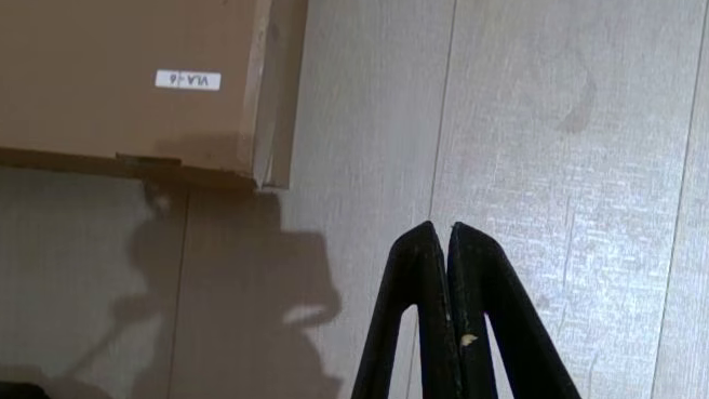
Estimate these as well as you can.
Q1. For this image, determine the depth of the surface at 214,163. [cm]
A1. It's roughly 44.9 centimeters from the lens.

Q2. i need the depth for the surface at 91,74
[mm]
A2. Around 461 millimeters.

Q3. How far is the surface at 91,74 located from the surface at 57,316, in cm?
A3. ~25.0 centimeters

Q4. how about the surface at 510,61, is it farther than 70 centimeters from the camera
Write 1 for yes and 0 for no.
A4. 0

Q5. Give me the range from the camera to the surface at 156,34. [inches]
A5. Maybe 18.2 inches.

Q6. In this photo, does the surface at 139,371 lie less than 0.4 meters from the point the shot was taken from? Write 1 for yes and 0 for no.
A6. 0

